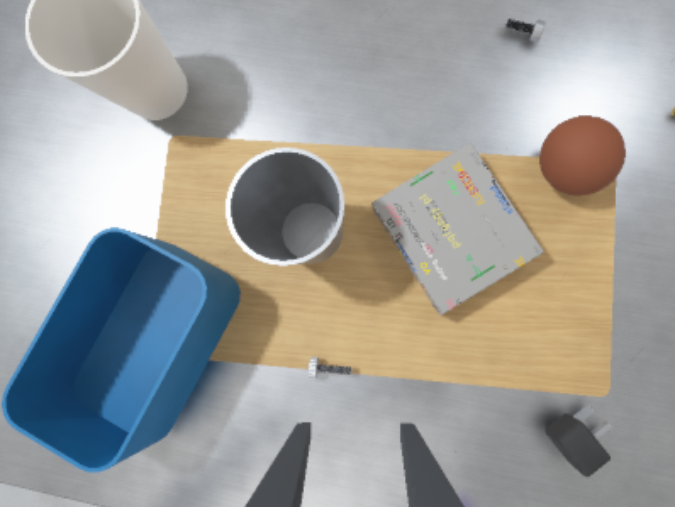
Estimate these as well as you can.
Along the viewing direction, how far away is the spot at pixel [197, 138]? (in cm)
47.4cm

What's the camera depth reading for the plug at [580, 441]? (in cm)
36.0cm

Please report the distance between the lens and the spot at pixel [635, 82]. (in cm)
43.0cm

Please tell me the depth of the ball at [582, 155] as seen from the camera. (in cm)
36.5cm

How far is the box at [455, 229] from me, looking through this camera? (in cm)
40.3cm

The cup at [287, 207] is how far from the camera? (in cm)
43.8cm

